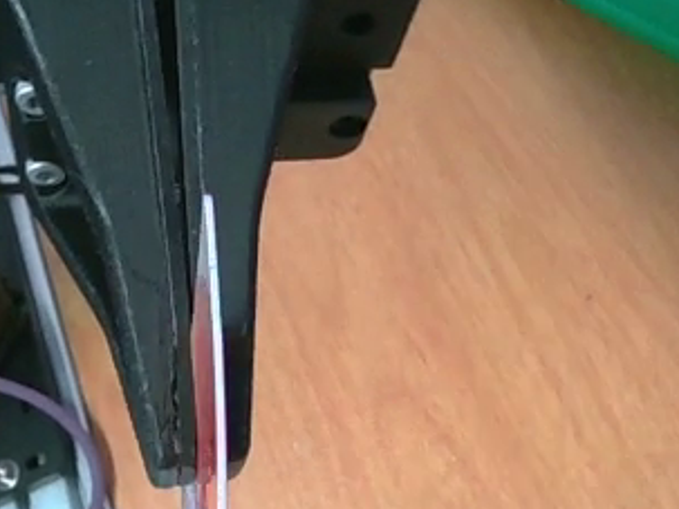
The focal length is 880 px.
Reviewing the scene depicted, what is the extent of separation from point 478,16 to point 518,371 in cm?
19.6

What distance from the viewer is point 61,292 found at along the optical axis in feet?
1.567

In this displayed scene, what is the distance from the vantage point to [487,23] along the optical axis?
482 mm

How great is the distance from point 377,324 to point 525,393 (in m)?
0.075

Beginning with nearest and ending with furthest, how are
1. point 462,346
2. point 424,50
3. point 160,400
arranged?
point 160,400 → point 462,346 → point 424,50

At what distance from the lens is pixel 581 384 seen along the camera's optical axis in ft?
1.291

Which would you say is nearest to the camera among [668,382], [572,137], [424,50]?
[668,382]

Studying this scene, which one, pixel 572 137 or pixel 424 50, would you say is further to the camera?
pixel 424 50

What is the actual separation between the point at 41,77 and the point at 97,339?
36.1 cm

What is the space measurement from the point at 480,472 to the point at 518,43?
0.220 m

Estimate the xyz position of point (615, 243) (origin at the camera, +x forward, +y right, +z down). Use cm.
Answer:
(41.6, 12.2, -0.5)

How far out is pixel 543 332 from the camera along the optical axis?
16.02 inches

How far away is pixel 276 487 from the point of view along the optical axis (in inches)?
15.97

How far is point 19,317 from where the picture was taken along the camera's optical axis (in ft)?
1.507

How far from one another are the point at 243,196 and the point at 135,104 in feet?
0.063

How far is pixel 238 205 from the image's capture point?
0.395 ft

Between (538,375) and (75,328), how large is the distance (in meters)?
0.240

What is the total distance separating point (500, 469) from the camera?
1.266ft

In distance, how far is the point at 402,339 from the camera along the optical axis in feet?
1.380

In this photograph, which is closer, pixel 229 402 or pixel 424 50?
pixel 229 402

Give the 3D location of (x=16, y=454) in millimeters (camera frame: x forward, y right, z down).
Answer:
(429, -164, 102)

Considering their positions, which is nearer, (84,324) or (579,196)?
(579,196)

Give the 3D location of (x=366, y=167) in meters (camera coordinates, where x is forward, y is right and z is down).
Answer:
(0.464, 0.013, -0.045)
